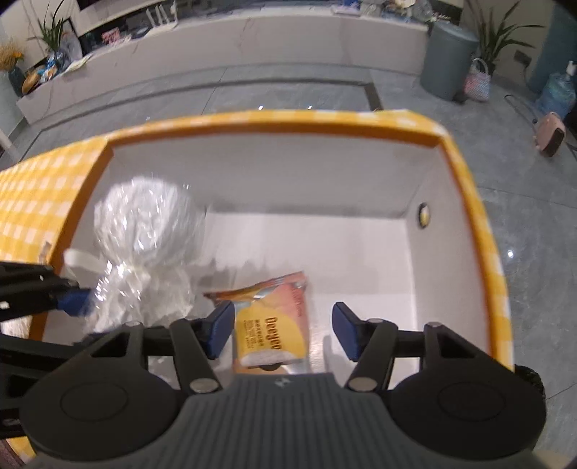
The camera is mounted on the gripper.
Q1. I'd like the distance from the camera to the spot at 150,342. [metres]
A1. 0.081 metres.

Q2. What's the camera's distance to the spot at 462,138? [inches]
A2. 35.7 inches.

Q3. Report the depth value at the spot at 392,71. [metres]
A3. 1.170 metres.

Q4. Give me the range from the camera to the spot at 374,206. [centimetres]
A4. 24.7 centimetres.

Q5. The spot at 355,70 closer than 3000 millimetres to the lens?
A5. Yes.

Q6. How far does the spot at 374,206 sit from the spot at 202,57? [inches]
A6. 58.2 inches.

